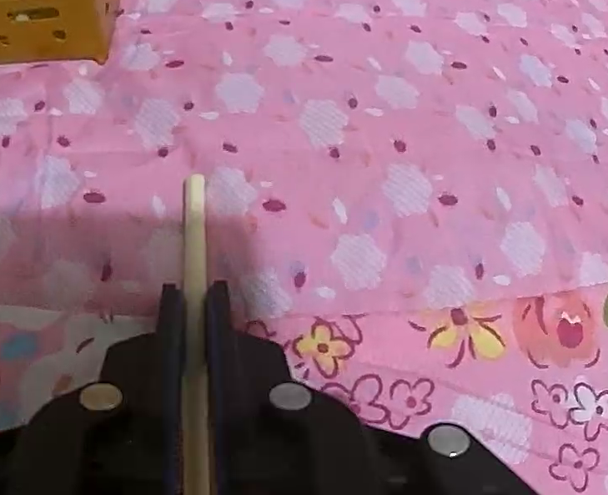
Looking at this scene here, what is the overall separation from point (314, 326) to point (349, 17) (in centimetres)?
12.1

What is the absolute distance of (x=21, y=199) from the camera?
13.3 cm

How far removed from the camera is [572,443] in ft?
0.40

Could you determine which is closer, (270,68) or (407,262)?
(407,262)

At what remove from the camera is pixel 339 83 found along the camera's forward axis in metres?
0.17

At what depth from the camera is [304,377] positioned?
0.12 metres

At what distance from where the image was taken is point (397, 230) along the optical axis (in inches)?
5.70

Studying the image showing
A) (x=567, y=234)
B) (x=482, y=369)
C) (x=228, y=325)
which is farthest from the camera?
(x=567, y=234)

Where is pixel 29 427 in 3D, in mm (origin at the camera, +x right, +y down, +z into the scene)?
(-38, 28, 64)

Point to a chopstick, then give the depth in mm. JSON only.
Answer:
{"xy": [196, 249], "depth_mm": 133}

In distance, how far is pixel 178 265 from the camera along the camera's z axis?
13.2 cm

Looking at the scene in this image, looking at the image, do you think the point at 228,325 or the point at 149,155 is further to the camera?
the point at 149,155

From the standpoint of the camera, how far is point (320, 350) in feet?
0.42

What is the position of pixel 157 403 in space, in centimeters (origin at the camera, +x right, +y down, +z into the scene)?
(-2.2, 2.6, 7.8)

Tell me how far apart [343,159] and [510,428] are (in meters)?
0.09

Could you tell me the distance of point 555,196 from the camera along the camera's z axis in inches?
6.19

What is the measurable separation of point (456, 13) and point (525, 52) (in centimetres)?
3.4

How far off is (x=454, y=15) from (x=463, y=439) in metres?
0.18
